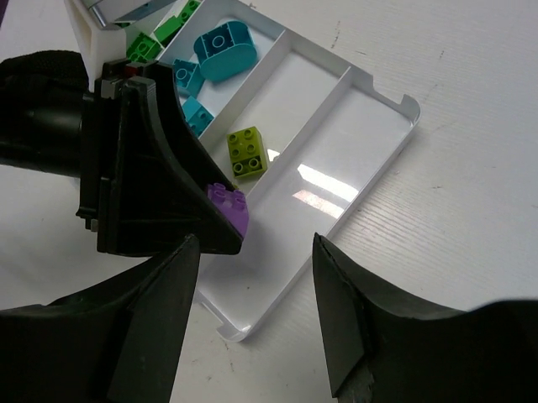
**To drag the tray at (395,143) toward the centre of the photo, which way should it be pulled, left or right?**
left

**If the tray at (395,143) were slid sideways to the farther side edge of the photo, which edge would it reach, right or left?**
left

